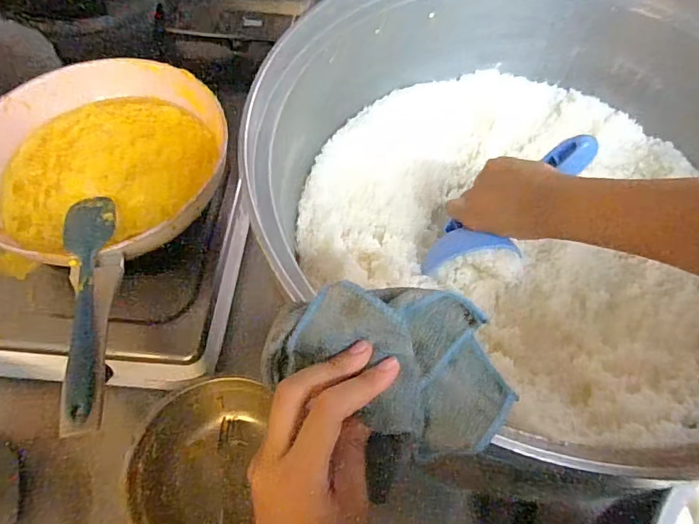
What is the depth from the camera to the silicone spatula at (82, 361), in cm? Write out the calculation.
Edge pixels: (85, 199), (85, 422)
True size across the view ≈ 21.2 cm
Apparent size = 422 - 199 = 223 px
Focal length ≈ 490 px
Distance = focal length × true size / apparent size = 490 × 21.2 / 223 = 46.6 cm
